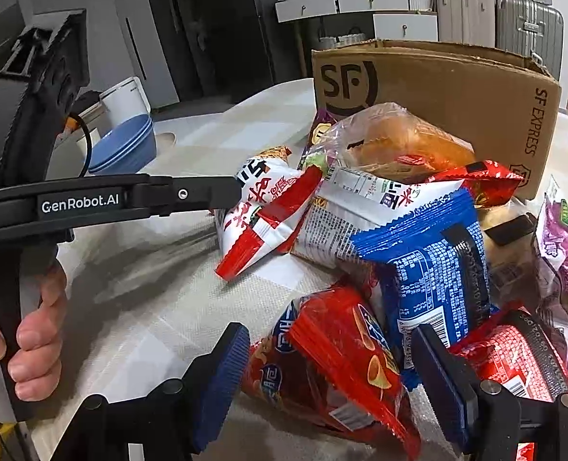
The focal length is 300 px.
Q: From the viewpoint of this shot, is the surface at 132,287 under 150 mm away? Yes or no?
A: No
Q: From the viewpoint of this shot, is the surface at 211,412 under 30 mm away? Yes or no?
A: No
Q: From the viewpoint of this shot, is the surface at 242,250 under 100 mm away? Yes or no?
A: No
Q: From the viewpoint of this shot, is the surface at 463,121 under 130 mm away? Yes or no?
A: No
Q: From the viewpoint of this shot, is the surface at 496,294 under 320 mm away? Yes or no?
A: Yes
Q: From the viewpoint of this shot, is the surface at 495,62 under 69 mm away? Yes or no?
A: No
